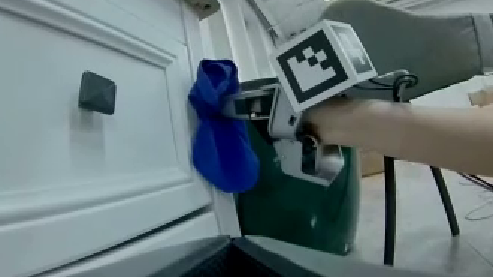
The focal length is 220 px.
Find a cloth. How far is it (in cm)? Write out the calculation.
Position in the image: (221, 138)
Edges: (201, 62), (233, 193)
Span in the image = sqrt((233 - 201)**2 + (193 - 62)**2) = 135 px
Actual span ~ 16.9 cm
Distance from the camera = focal length * actual span / span in the image = 220 * 16.9 / 135 = 27.5 cm
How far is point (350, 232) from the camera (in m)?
0.827
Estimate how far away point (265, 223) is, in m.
0.705
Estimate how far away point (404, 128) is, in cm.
19.4
